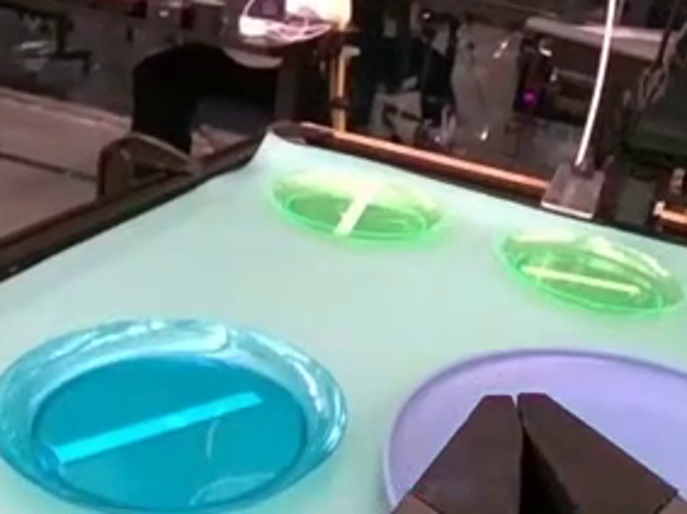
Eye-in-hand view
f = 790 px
How far is the point at (338, 195) away from the point at (506, 311)? In inches, please. Reply in plain English.
=> Somewhere around 8.8 in.
Quick one: depth of the point at (632, 185)? In inches, please. Reply in plain English.
=> Depth: 28.0 in.
Say the depth of the point at (59, 469). In inches, please. Reply in plain English.
=> 13.3 in or so.
Please determine how far apart the point at (122, 469) and the point at (304, 32) are. In inches, please. Reply in plain English.
=> About 80.9 in, straight-line.
If I'm looking through this camera, how far away is the point at (494, 466)? In inches, please. Reply in plain English.
=> It's about 3.1 in away.
Report the depth value at the point at (304, 32). In inches, please. Reply in plain English.
=> That's 89.3 in.
What distance separates the point at (506, 311) from the camera? In inches, please. Reply in plain English.
=> 21.2 in, roughly.
